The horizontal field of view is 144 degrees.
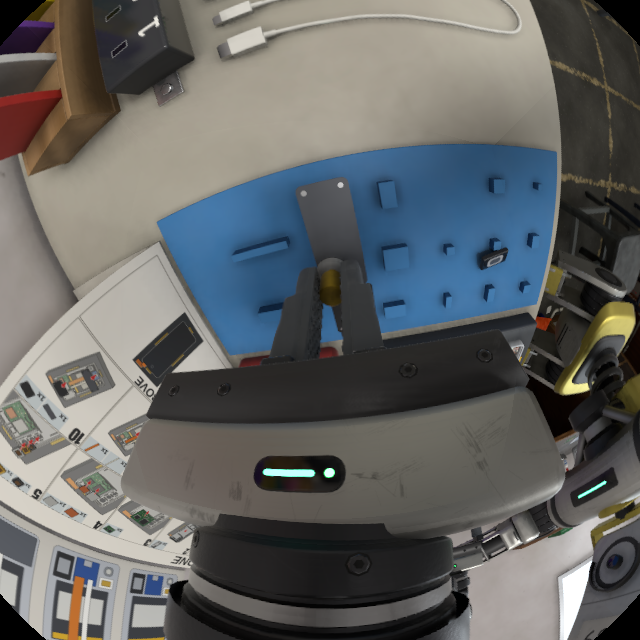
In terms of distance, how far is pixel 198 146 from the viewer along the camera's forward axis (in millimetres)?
141

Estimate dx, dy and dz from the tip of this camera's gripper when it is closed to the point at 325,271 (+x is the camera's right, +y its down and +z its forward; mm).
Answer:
(-4, -5, 4)

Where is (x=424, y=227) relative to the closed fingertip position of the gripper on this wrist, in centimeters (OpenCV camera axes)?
(7.2, -4.5, 2.3)

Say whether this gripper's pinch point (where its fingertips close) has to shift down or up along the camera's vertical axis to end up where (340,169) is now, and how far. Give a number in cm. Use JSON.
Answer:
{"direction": "up", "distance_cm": 7.7}

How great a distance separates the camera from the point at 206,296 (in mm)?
222

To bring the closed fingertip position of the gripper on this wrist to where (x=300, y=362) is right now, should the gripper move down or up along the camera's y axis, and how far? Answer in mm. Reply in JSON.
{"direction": "down", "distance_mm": 37}

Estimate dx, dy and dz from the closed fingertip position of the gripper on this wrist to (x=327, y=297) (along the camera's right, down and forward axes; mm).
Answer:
(-3, 13, -14)

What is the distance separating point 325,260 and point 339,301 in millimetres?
32

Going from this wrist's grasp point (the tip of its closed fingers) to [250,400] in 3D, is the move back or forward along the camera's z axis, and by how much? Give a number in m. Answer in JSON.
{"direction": "back", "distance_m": 0.088}

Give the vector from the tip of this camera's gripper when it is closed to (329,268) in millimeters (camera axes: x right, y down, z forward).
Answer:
(-1, -6, 3)

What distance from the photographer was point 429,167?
0.14 metres

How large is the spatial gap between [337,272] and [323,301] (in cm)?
2.0

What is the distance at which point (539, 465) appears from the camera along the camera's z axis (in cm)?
2.9

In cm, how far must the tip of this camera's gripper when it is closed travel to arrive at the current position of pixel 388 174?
8.5

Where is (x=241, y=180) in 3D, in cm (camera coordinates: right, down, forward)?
(-5.7, -10.1, 16.0)

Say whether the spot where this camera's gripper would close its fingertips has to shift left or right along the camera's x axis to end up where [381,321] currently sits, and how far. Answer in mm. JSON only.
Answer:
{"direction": "right", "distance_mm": 50}

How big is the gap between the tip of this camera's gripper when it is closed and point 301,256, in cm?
5.5

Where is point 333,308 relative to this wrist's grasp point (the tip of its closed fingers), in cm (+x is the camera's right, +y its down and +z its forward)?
(0.5, 1.5, 7.3)

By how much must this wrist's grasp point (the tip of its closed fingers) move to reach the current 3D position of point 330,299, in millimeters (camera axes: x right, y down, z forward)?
(-1, 14, -13)
